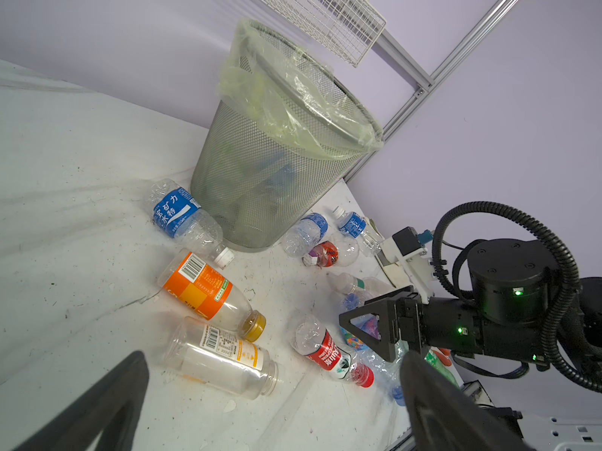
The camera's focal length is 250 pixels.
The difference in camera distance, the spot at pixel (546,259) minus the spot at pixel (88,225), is -8.1 centimeters.
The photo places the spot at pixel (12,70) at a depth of 39.0 centimeters.
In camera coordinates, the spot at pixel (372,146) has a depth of 34.3 centimeters.
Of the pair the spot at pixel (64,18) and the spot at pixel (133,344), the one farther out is the spot at pixel (64,18).
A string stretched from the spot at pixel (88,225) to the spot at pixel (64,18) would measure 36.9 centimeters.
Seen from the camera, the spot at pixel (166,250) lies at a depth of 38.4 centimeters.
